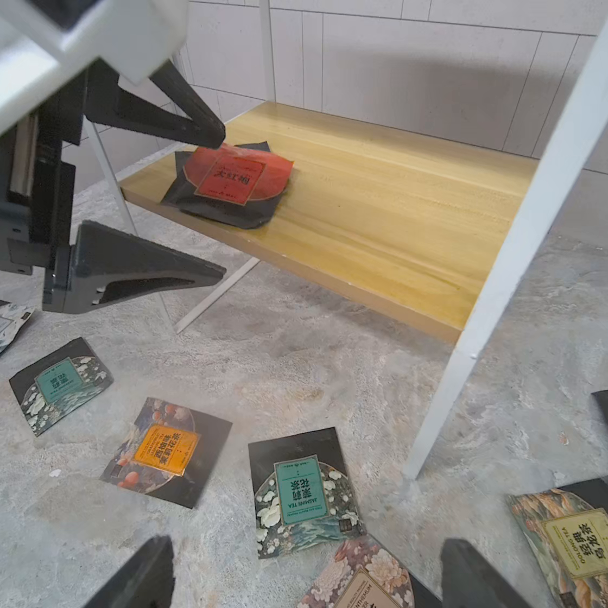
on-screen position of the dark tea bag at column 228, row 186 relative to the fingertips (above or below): Above.
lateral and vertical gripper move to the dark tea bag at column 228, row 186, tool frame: 6.0 cm left; 6.5 cm up.
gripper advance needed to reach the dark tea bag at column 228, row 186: 22.9 cm.
